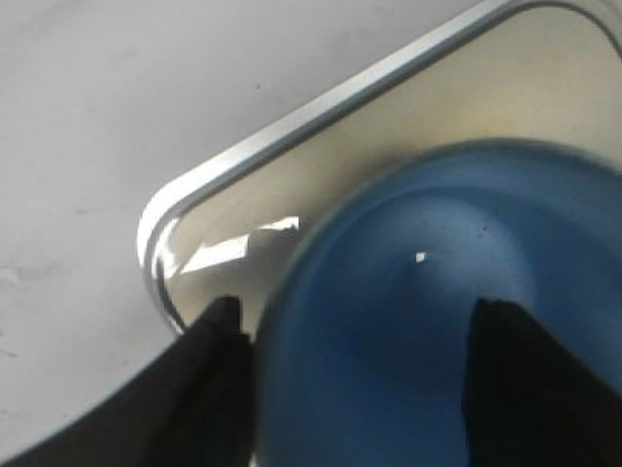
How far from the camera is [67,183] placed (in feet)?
0.762

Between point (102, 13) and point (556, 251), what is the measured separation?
148mm

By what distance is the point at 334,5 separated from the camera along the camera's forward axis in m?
0.225

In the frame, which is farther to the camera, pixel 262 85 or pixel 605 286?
pixel 262 85

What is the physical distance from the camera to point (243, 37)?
0.227 m

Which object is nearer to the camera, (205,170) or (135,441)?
(135,441)

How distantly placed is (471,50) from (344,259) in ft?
0.206

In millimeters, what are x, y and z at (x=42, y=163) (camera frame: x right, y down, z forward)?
(-79, -21, 232)

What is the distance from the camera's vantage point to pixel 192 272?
195mm

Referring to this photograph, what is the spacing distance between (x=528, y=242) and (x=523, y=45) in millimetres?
51

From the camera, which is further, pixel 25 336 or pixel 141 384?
pixel 25 336

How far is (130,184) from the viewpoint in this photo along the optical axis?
23.1cm

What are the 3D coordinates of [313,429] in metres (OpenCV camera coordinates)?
(0.001, 0.038, 0.152)

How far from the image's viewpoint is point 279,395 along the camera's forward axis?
15.1 cm

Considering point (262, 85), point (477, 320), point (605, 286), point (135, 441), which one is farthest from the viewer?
point (262, 85)

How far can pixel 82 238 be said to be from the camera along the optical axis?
233 mm

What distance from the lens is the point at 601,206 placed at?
0.578ft

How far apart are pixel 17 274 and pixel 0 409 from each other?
4.0cm

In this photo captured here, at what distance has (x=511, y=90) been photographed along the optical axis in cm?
18.9

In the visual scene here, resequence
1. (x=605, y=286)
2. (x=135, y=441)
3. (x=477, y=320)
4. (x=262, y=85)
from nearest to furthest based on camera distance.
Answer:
1. (x=135, y=441)
2. (x=477, y=320)
3. (x=605, y=286)
4. (x=262, y=85)

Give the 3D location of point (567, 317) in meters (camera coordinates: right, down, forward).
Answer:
(0.061, 0.020, 0.180)

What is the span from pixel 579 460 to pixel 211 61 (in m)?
0.175

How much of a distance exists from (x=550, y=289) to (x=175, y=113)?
0.394 ft
